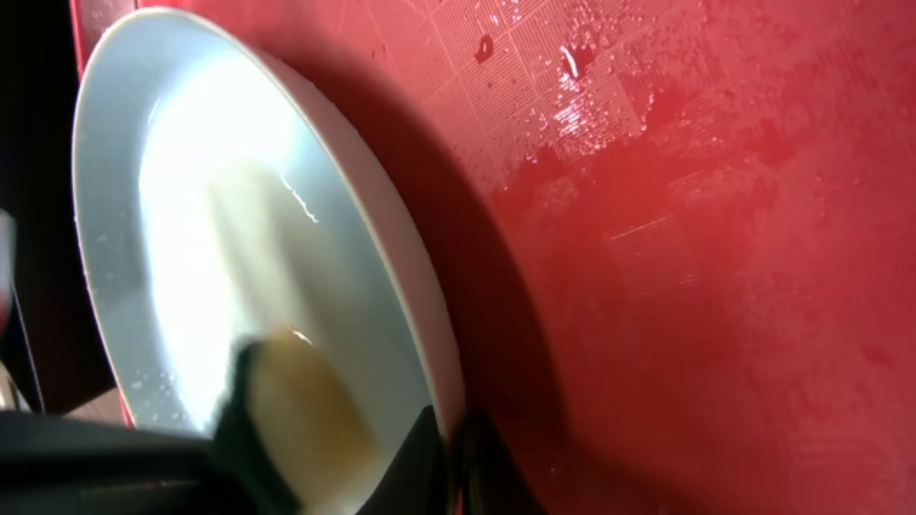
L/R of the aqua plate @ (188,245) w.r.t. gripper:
Left.
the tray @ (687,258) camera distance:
70 millimeters.
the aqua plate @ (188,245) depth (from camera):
156 millimeters.
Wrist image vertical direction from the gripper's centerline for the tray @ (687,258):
Up.
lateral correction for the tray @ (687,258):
36 millimeters to the right.
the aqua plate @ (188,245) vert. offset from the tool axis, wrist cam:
10 millimeters up.
